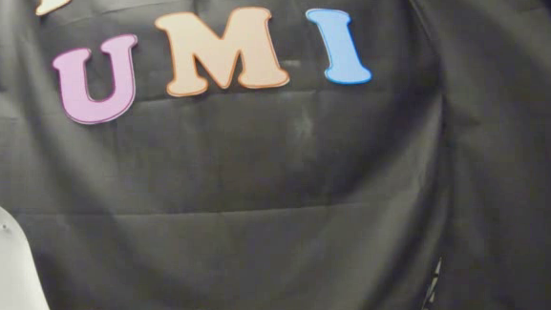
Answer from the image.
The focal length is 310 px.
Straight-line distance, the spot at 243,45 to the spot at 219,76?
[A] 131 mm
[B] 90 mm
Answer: A
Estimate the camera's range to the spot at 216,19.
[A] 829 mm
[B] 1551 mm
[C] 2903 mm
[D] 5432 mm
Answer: A
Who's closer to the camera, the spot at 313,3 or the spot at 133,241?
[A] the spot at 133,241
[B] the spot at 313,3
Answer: A
